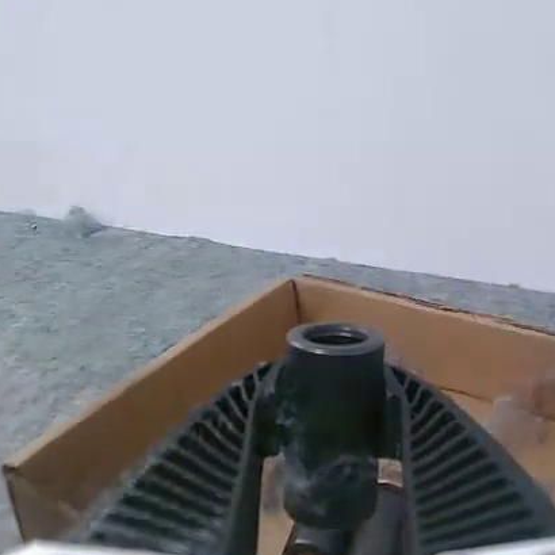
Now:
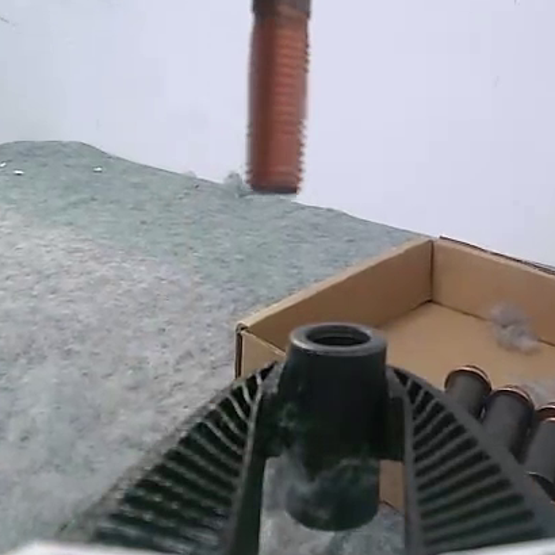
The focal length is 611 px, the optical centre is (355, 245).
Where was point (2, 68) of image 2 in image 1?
out of view
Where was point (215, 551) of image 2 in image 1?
on the gripper
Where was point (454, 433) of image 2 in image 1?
on the gripper
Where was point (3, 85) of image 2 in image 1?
out of view
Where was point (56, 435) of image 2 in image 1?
out of view
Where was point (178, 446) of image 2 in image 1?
on the gripper
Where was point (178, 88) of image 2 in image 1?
out of view
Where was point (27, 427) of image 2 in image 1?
out of view
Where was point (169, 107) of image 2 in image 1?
out of view
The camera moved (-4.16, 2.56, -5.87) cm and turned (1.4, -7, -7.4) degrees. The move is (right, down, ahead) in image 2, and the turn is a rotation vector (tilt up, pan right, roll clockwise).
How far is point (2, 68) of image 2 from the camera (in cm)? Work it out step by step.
Match in image 1: out of view, so can't triangulate
Depth by eye ≈ 69.0 cm
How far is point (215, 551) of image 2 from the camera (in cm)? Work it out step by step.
Match in image 1: it moves with the camera, so can't triangulate
Depth by eye ≈ 8.0 cm
